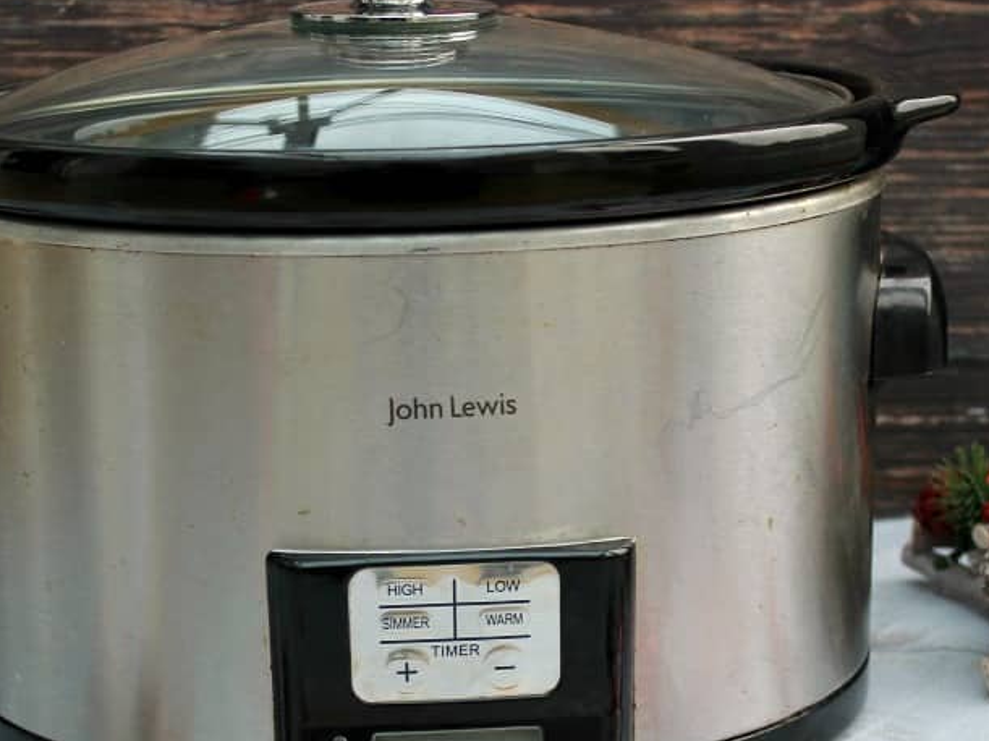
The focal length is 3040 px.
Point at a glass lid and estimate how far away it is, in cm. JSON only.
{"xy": [394, 93], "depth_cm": 88.7}
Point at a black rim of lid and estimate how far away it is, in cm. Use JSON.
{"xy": [394, 177], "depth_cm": 85.5}
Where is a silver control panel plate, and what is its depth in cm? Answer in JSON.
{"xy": [454, 631], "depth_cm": 89.7}
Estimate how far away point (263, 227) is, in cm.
86.7
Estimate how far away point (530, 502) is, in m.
0.893
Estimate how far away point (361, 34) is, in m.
0.943
